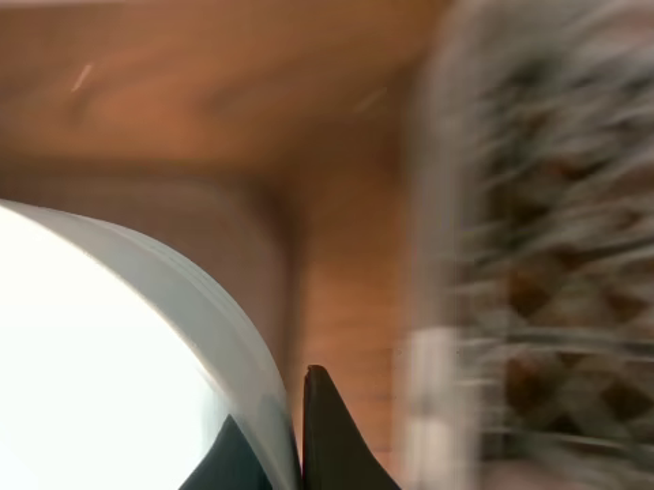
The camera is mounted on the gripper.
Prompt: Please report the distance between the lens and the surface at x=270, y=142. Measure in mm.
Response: 307 millimetres

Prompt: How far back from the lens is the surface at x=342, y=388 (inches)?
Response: 10.8 inches

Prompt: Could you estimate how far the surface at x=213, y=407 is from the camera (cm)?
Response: 10.6 centimetres

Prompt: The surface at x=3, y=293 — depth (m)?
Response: 0.110 metres

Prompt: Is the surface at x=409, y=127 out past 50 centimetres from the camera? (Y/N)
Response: N

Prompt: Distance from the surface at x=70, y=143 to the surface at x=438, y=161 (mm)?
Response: 263 millimetres

